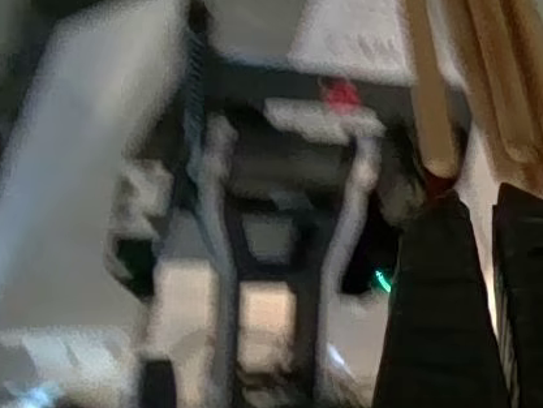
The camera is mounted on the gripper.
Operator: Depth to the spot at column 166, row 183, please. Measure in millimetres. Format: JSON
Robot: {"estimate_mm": 824}
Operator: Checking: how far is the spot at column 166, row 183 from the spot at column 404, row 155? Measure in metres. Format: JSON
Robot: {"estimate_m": 0.236}
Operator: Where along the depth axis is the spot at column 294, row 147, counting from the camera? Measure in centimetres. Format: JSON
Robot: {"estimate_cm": 81.3}
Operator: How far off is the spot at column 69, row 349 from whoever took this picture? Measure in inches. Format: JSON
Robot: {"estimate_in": 36.3}
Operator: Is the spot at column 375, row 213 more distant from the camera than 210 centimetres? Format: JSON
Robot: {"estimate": false}
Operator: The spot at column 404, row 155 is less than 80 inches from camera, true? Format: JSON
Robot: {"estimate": true}
